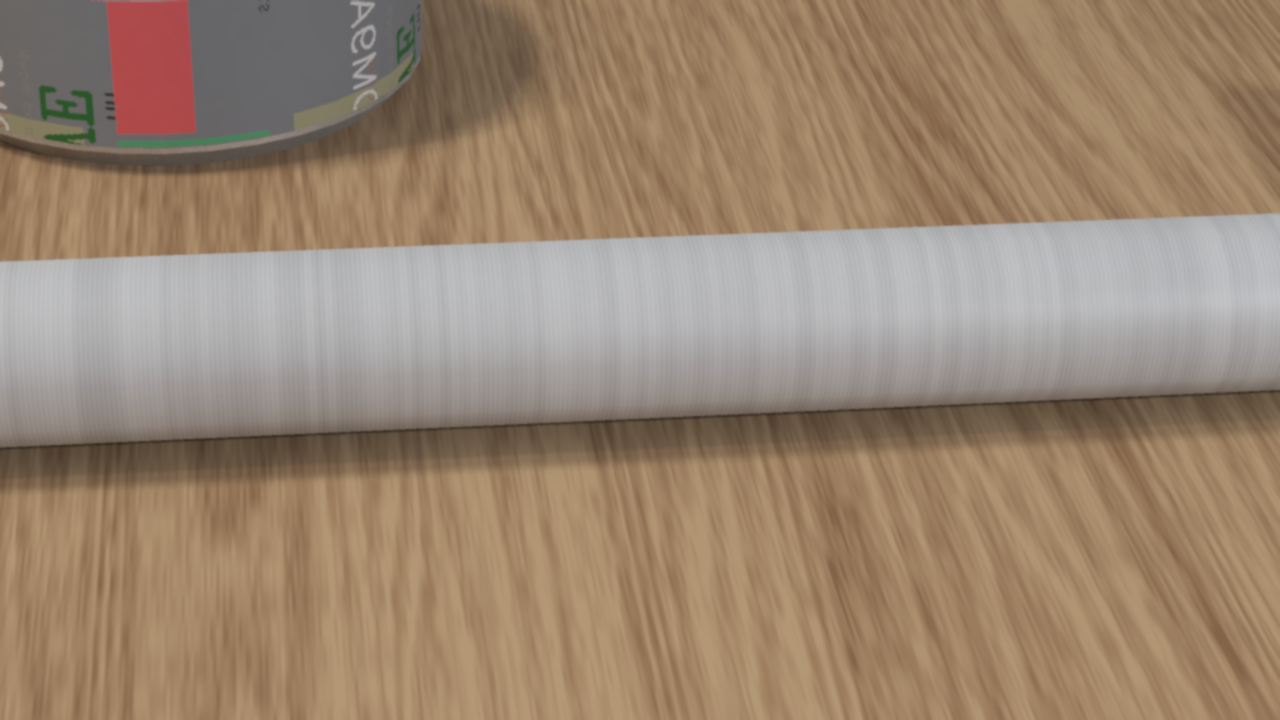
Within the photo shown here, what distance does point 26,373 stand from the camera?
37.3cm

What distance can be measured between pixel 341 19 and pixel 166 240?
0.05 m

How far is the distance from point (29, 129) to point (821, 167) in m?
0.13

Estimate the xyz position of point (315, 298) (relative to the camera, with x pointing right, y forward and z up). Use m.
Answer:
(-0.042, 0.378, 0.008)

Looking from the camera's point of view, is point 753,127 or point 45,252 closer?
point 45,252

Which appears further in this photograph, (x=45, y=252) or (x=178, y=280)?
(x=45, y=252)

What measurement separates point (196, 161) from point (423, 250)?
93 millimetres

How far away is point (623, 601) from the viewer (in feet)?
1.18

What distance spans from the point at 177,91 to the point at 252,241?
0.03 meters

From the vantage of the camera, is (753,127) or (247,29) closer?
(247,29)

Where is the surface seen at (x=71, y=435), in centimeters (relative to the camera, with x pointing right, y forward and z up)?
(-7.5, 38.0, -1.0)

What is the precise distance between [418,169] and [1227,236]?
138 millimetres

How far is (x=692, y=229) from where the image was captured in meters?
0.45

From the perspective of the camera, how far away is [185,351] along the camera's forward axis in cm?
37.4

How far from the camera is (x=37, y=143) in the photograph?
0.46 meters

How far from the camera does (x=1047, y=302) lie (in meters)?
0.39

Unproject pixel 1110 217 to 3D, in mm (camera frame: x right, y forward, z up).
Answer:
(74, 456, 23)

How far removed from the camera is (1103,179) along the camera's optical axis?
1.537 ft

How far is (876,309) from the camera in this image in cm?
38.5

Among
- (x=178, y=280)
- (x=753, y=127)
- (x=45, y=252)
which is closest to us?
(x=178, y=280)

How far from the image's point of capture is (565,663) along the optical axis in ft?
1.14

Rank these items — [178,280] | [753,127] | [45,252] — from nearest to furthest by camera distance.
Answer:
[178,280] < [45,252] < [753,127]

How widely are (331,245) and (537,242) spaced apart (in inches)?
2.49
